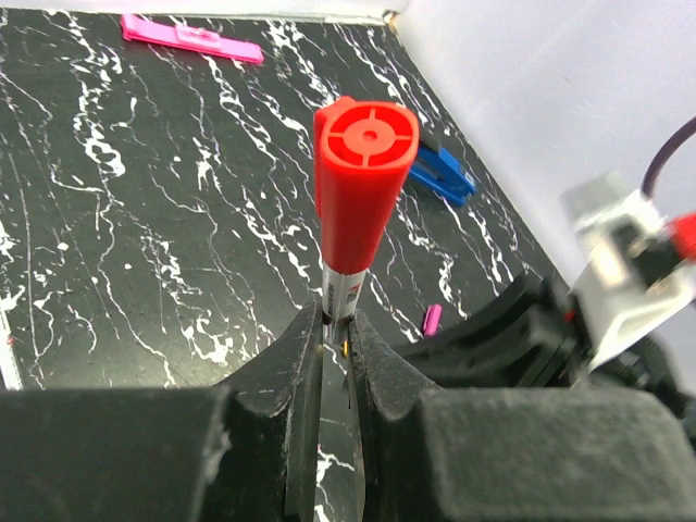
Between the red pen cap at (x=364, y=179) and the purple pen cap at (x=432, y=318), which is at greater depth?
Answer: The purple pen cap
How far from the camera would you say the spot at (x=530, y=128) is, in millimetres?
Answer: 677 millimetres
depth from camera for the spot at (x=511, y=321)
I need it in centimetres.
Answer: 22.1 centimetres
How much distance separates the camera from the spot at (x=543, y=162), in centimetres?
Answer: 67.7 centimetres
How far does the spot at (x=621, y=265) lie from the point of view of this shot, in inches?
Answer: 6.7 inches
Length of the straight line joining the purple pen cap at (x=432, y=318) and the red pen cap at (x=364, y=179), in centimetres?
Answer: 43.4 centimetres
